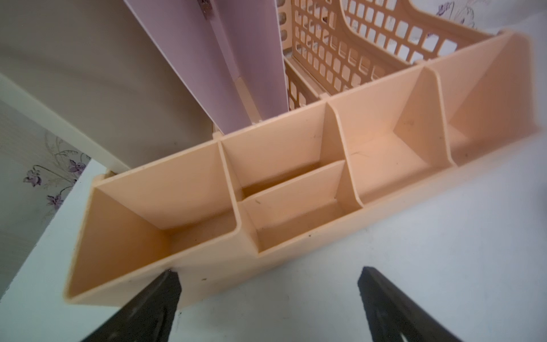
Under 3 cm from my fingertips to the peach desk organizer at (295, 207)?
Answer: Nope.
